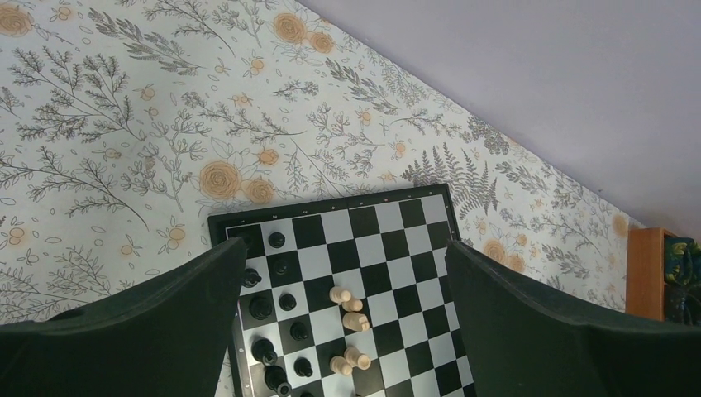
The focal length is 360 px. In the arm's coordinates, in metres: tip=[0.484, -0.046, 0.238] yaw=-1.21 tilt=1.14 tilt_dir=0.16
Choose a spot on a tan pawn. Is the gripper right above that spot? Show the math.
Tan pawn: pixel (359, 360)
Going straight down, the gripper lands at: (259, 268)
Offset right in the image ≈ 0.090 m
Offset up in the image ≈ -0.083 m
Image right, in the arm's axes = (cos(yaw), sin(yaw)) = (cos(-1.21), sin(-1.21)) = (0.353, -0.936)
Image up, in the arm's axes = (-sin(yaw), cos(yaw)) = (0.936, 0.353)
Move = offset right * image right + offset up * image up = 0.090 * (0.353, -0.936) + (-0.083) * (0.936, 0.353) = (-0.046, -0.114) m
Target = tip + move = (0.484, -0.046) + (-0.046, -0.114) = (0.438, -0.160) m
Length of the move = sqrt((-0.046)^2 + (-0.114)^2) = 0.123 m
Lined up (within 0.02 m)? 0.123 >= 0.02, so no
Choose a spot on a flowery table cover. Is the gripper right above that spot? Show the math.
Flowery table cover: pixel (191, 107)
Going straight down, the gripper lands at: (259, 268)
Offset right in the image ≈ -0.076 m
Offset up in the image ≈ 0.157 m
Image right, in the arm's axes = (cos(yaw), sin(yaw)) = (cos(-1.21), sin(-1.21)) = (0.353, -0.936)
Image up, in the arm's axes = (-sin(yaw), cos(yaw)) = (0.936, 0.353)
Move = offset right * image right + offset up * image up = -0.076 * (0.353, -0.936) + 0.157 * (0.936, 0.353) = (0.120, 0.127) m
Target = tip + move = (0.484, -0.046) + (0.120, 0.127) = (0.604, 0.081) m
Length of the move = sqrt(0.120^2 + 0.127^2) = 0.175 m
Lined up (within 0.02 m)? 0.175 >= 0.02, so no
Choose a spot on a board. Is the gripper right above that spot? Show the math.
Board: pixel (366, 241)
Going straight down, the gripper lands at: (259, 268)
Offset right in the image ≈ 0.112 m
Offset up in the image ≈ 0.031 m
Image right, in the arm's axes = (cos(yaw), sin(yaw)) = (cos(-1.21), sin(-1.21)) = (0.353, -0.936)
Image up, in the arm's axes = (-sin(yaw), cos(yaw)) = (0.936, 0.353)
Move = offset right * image right + offset up * image up = 0.112 * (0.353, -0.936) + 0.031 * (0.936, 0.353) = (0.069, -0.094) m
Target = tip + move = (0.484, -0.046) + (0.069, -0.094) = (0.553, -0.140) m
Length of the move = sqrt(0.069^2 + (-0.094)^2) = 0.117 m
Lined up (within 0.02 m)? 0.117 >= 0.02, so no
